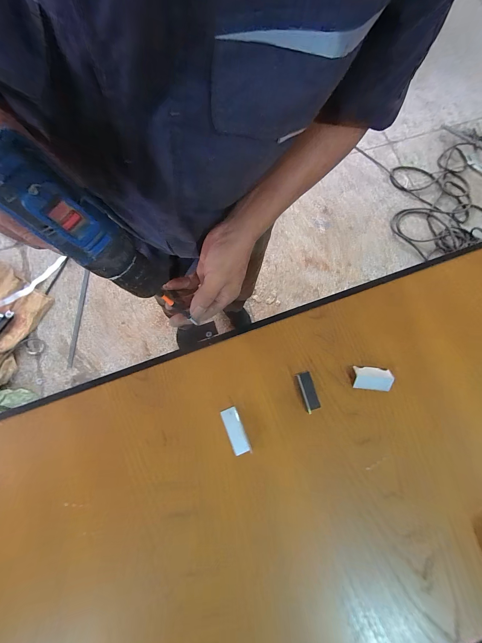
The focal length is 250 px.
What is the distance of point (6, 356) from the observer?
1.309 metres

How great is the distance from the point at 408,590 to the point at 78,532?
37.1 centimetres

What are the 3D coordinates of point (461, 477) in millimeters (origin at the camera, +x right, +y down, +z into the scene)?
(255, 180, 285)

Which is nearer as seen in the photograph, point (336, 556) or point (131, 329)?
point (336, 556)

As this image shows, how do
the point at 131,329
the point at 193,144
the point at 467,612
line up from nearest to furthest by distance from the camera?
the point at 193,144
the point at 467,612
the point at 131,329

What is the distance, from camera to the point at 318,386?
0.314 metres

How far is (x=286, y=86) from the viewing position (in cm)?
17.4

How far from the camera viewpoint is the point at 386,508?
28.1cm

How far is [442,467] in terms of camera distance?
0.945 ft

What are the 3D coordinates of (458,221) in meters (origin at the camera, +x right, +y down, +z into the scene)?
(1.305, -0.602, 1.475)

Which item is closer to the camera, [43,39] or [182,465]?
[43,39]

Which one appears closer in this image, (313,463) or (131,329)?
(313,463)

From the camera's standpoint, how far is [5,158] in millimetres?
144

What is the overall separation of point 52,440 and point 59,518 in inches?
3.41

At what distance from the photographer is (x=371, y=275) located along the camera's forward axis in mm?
1395

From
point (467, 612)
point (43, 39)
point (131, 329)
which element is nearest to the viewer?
point (43, 39)

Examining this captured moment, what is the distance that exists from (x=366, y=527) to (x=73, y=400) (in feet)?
1.257

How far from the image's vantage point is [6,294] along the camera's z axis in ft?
4.620

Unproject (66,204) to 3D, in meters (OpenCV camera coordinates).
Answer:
(-0.124, -0.083, 0.174)

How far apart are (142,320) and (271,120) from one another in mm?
1297

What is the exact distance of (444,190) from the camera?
1.541 m

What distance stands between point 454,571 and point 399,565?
0.059 metres

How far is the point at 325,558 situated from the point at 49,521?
32.2cm
